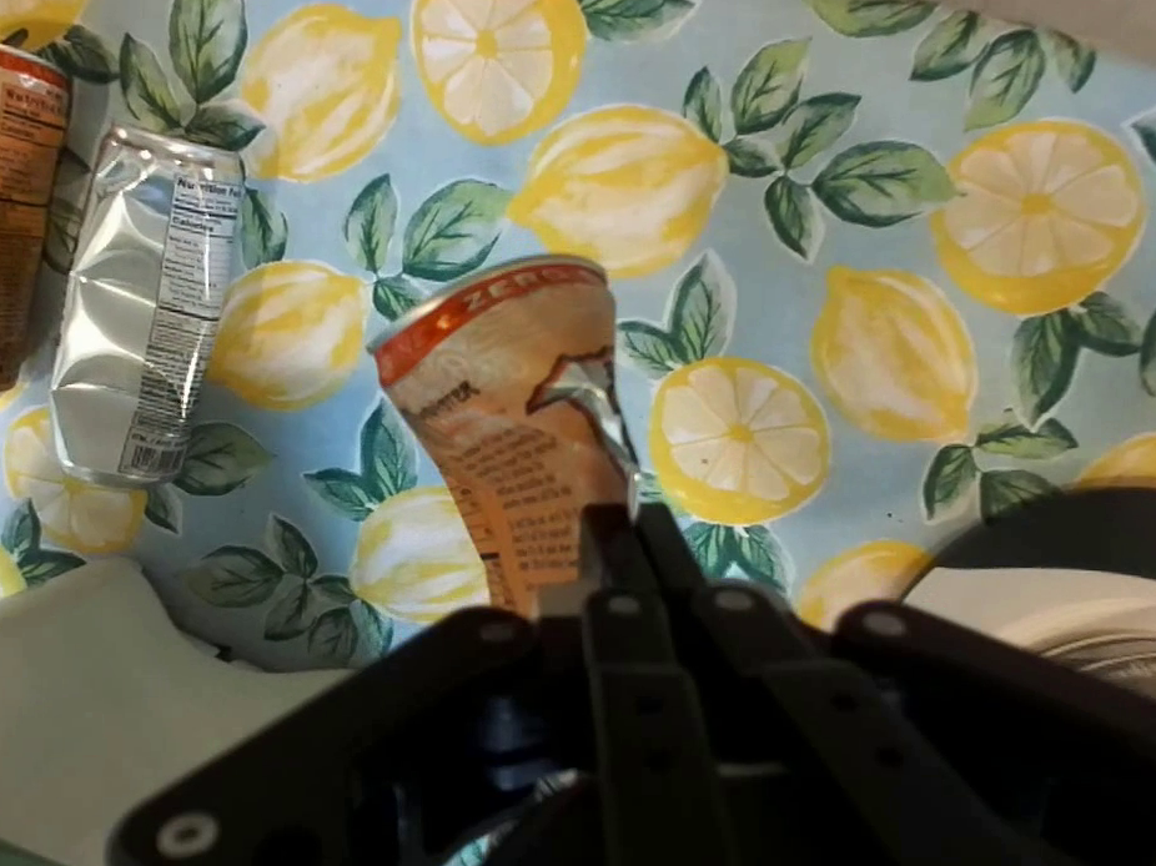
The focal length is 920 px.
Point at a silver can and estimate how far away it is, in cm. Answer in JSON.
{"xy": [147, 277], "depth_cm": 39.2}
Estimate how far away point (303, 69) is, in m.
0.41
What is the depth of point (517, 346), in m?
0.17
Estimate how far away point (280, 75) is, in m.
0.41
